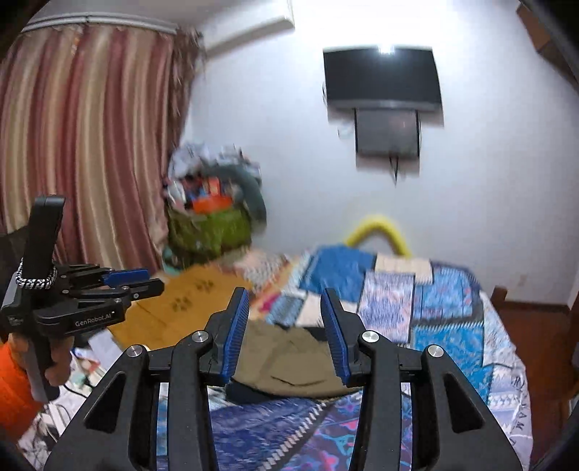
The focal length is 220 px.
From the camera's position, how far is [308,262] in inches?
31.43

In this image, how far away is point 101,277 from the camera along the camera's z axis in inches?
6.69

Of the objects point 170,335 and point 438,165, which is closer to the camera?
point 170,335

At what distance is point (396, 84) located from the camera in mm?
954

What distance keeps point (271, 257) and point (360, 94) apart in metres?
1.09

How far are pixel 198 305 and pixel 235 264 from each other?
351 mm

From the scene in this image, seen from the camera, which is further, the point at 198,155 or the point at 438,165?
the point at 198,155

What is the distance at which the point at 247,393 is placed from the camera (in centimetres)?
37.7

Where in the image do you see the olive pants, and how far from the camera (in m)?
[289, 366], 0.410 m

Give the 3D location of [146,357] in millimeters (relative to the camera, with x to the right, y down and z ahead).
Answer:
(-51, 44, 64)

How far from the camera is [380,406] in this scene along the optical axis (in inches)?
1.82

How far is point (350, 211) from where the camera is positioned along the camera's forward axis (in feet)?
4.75

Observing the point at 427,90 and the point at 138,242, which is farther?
the point at 138,242

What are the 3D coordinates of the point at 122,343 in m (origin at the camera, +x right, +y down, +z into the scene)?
(-0.498, 0.320, 0.505)

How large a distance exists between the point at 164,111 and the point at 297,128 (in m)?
1.18

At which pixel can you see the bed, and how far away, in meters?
(445, 308), 0.496 meters

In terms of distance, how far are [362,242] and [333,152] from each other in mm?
634

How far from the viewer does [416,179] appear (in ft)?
3.83

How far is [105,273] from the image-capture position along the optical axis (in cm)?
17.6
